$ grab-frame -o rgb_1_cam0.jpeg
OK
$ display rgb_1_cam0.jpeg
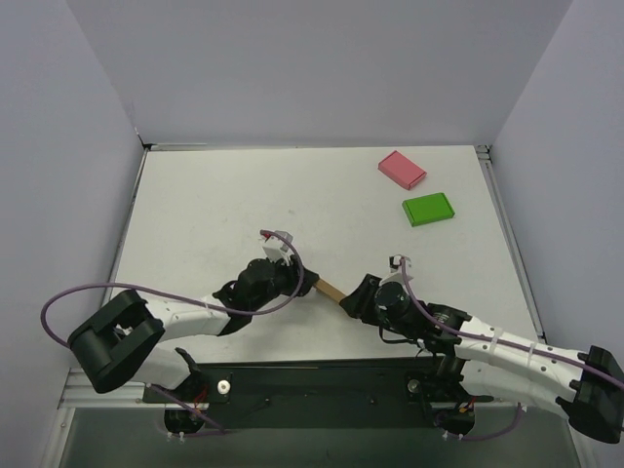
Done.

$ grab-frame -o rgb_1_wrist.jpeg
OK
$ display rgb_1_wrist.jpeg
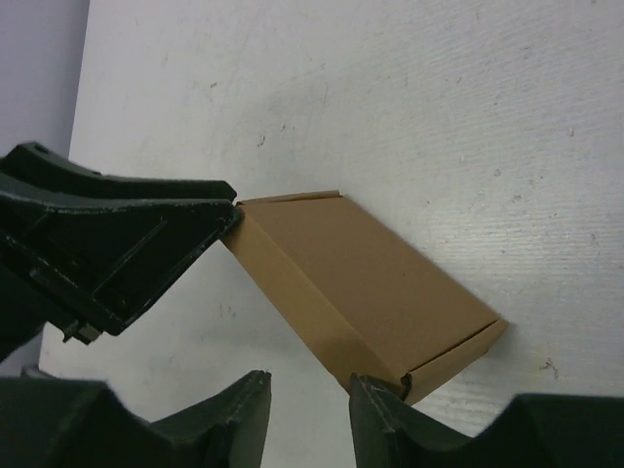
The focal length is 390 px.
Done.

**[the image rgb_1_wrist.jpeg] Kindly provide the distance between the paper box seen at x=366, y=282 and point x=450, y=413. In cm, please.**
9.0 centimeters

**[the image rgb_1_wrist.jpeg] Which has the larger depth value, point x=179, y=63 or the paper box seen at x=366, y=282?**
point x=179, y=63

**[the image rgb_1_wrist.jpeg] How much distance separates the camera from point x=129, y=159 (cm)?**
48.3 centimeters

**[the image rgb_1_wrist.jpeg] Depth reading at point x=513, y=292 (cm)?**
19.0 centimeters

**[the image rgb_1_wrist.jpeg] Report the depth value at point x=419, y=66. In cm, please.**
24.0 centimeters

